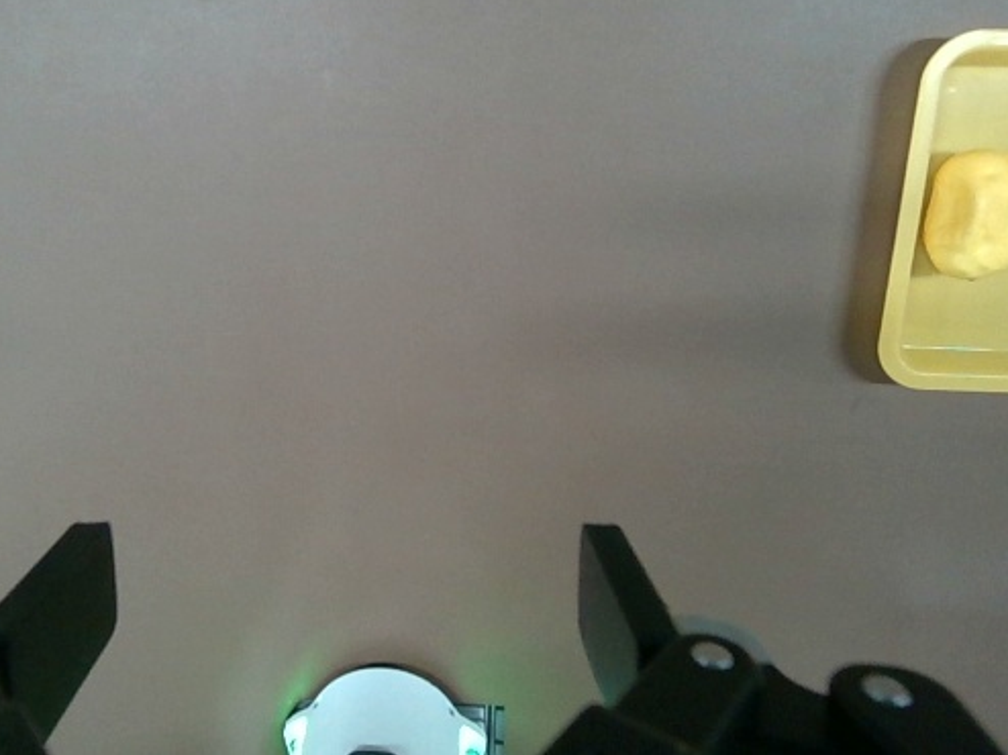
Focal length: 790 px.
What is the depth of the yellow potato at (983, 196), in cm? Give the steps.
True size ≈ 9.2 cm
Edges: (965, 279), (993, 151)
Size in the image = sqrt((993 - 965)^2 + (279 - 151)^2) = 131 px
Depth = focal length * true size / size in the image = 790 * 9.2 / 131 = 55.5 cm
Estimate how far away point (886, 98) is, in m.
0.577
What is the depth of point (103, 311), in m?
0.670
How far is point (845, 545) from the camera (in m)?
0.655
